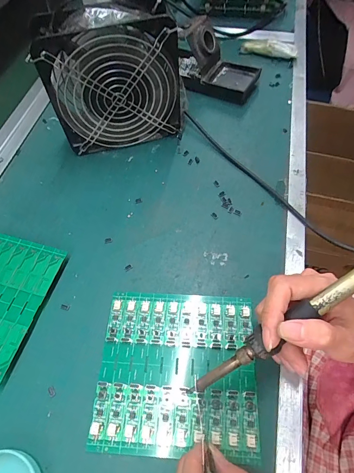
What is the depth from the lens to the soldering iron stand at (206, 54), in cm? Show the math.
Opposite edges: (178, 29), (249, 97)
Physical size parallel to the image plane ≈ 14.5 cm
Size in pixels = √((249 - 178)² + (97 - 29)²) = 98 px
Focal length ≈ 310 px
Depth = focal length · physical size / size in pixels = 310 · 14.5 / 98 = 45.9 cm
